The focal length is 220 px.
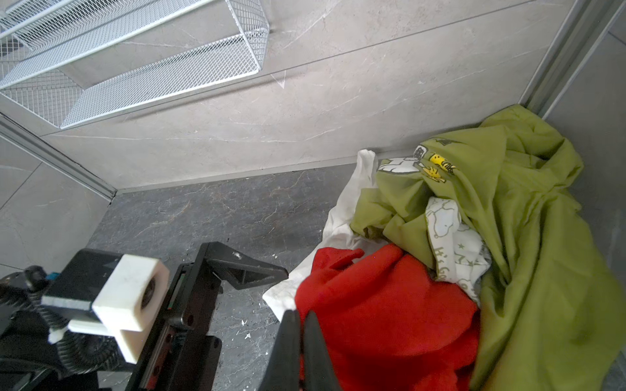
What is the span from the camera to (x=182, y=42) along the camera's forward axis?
384 mm

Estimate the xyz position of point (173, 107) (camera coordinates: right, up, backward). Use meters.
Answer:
(-0.285, 0.187, -0.497)

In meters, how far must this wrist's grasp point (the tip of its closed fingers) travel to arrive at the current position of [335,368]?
0.09

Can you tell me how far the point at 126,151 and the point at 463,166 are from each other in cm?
80.0

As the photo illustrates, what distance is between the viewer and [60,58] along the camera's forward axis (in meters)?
0.31

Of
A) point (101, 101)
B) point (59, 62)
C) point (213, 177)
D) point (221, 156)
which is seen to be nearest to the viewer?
point (59, 62)

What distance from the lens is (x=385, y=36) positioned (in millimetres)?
352

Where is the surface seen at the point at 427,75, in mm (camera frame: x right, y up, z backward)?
(229, 201, -393)

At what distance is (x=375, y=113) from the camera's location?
464mm

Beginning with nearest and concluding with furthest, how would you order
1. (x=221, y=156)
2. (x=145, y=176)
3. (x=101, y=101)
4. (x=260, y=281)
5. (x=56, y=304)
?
(x=56, y=304), (x=260, y=281), (x=101, y=101), (x=221, y=156), (x=145, y=176)

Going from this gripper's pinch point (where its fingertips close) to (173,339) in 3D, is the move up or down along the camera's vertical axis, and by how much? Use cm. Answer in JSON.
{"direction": "down", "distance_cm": 6.1}

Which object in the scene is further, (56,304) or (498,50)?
(498,50)

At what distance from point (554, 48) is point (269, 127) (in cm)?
50.5

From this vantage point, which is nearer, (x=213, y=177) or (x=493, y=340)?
(x=493, y=340)

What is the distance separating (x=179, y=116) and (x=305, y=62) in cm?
32.2

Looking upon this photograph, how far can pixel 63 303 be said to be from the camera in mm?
112

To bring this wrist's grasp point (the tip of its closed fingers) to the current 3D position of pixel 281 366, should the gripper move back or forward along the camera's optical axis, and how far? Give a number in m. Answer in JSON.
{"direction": "back", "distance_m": 0.030}

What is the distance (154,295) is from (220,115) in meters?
0.44

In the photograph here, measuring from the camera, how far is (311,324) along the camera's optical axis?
82 millimetres

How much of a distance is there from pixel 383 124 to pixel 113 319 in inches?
19.98

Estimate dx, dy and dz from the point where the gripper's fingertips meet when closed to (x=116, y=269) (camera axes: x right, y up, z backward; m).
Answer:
(-0.110, 0.009, -0.039)

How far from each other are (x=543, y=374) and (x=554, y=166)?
243mm

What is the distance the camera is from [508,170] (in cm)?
29.2

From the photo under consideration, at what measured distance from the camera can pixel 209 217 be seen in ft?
1.89

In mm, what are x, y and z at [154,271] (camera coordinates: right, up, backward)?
(-94, -46, -142)

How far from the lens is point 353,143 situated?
0.53m

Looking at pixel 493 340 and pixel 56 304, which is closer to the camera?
pixel 56 304
